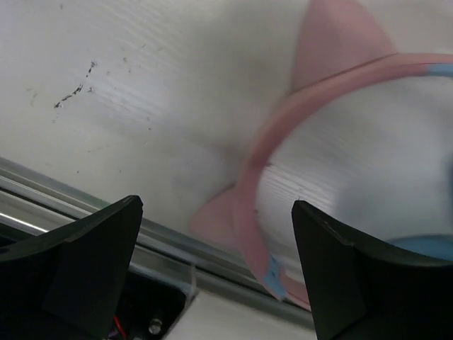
I need to center on the cat ear near (x=342, y=38). Shift left or right?

Right.

How big is the sideways gap from the hand to the pink headband, and which way, in centimeters? No need to be exact.

Right 7 cm.

Still short of the cat ear near (x=342, y=38) after the jaws advance 3.8 cm straight ahead? True or false?

True.

Is the gripper going to be short of the pink headband even after moving 10 cm in the direction it points? True or false?

False.

